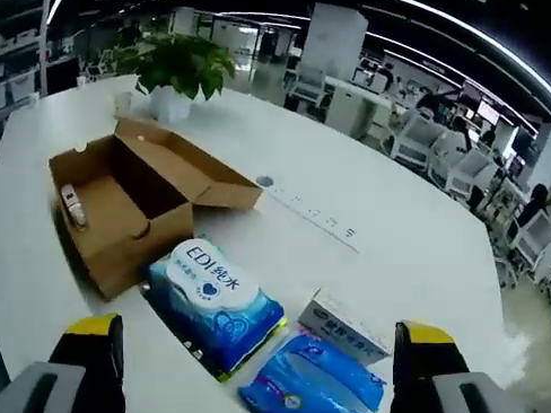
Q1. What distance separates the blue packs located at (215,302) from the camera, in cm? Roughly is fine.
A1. 21 cm.

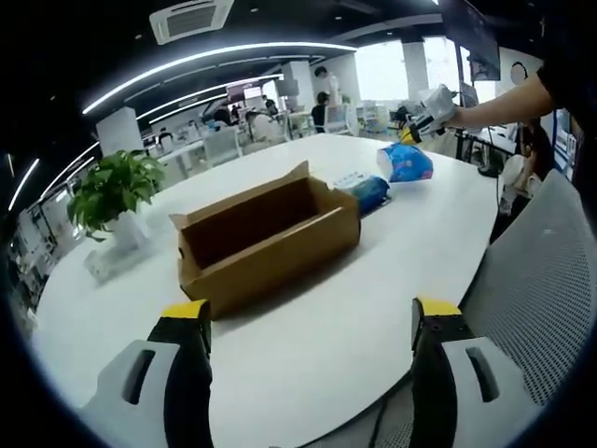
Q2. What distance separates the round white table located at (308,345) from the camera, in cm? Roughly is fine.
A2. 21 cm.

